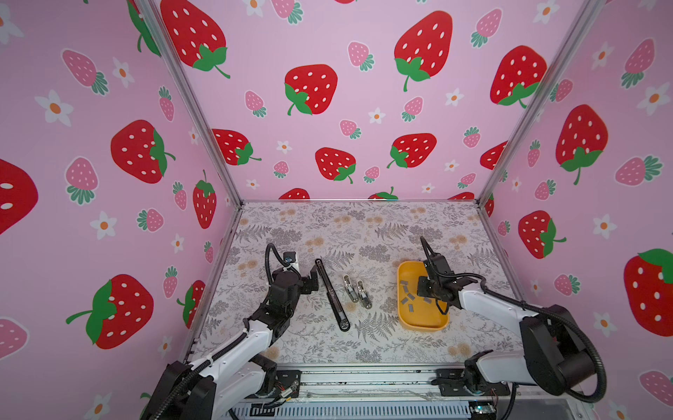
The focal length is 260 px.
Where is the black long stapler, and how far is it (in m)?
(344, 325), 0.851 m
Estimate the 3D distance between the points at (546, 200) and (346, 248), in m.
0.734
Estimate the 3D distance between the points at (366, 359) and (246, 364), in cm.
36.2
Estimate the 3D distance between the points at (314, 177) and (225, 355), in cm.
82.8
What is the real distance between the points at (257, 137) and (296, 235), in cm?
42.8
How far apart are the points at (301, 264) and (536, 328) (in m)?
0.767
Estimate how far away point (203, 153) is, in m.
1.001
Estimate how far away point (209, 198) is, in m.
1.034
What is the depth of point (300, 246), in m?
1.078
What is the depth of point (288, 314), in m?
0.655
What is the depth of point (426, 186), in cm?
121.7
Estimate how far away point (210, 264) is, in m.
1.037
